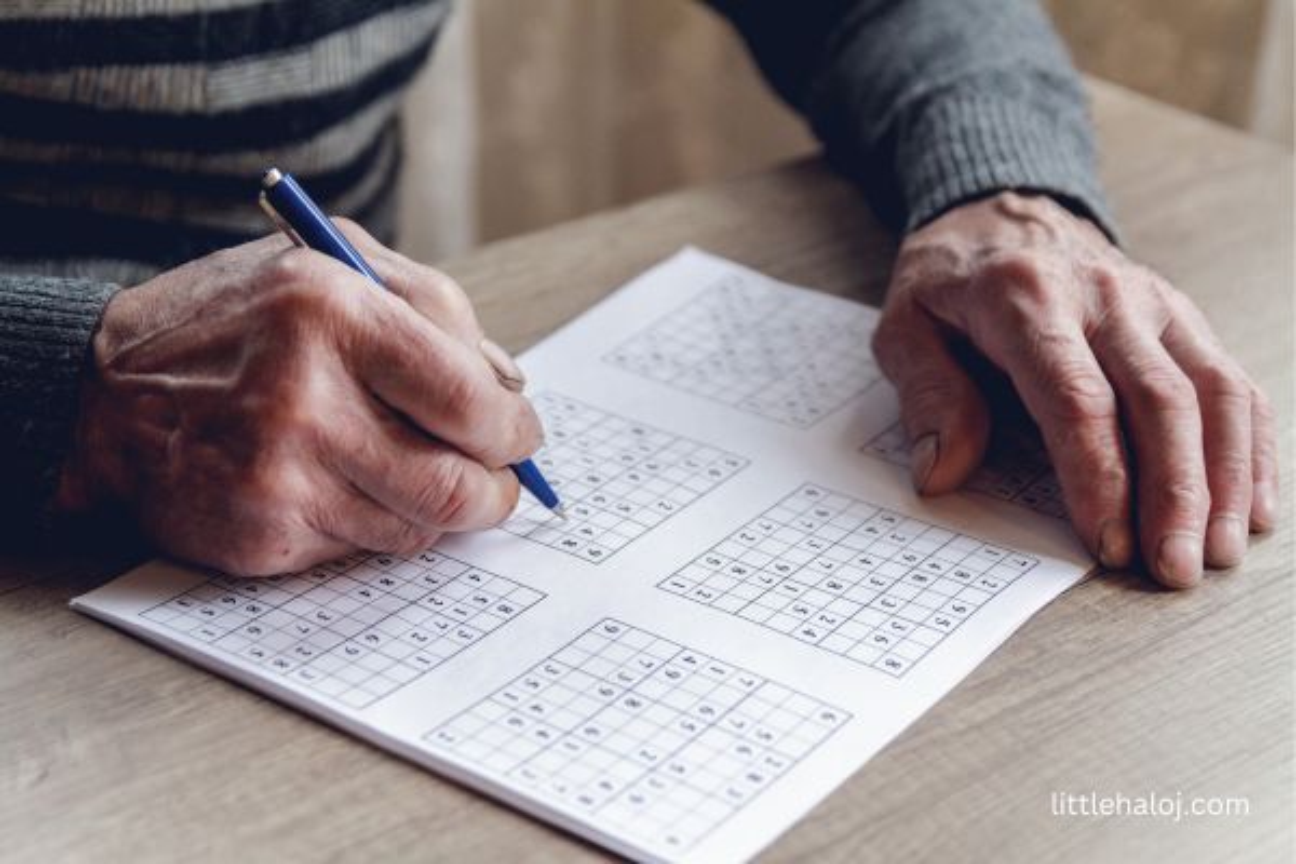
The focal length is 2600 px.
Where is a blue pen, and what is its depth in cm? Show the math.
Position in the image: (342, 251)
Edge pixels: (268, 173), (562, 515)
Apparent size = √((562 − 268)² + (515 − 173)²) = 451 px
Real size ≈ 12.9 cm
Distance from the camera = focal length × real size ÷ apparent size = 2600 × 12.9 ÷ 451 = 74.4 cm
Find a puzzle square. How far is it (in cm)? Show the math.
Position in the image: (640, 733)
Edge pixels: (433, 729), (843, 724)
Apparent size = √((843 − 433)² + (729 − 724)²) = 410 px
Real size ≈ 10.4 cm
Distance from the camera = focal length × real size ÷ apparent size = 2600 × 10.4 ÷ 410 = 66.0 cm
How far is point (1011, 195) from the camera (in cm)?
87.3
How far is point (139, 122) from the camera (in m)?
0.914
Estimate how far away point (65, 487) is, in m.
0.741
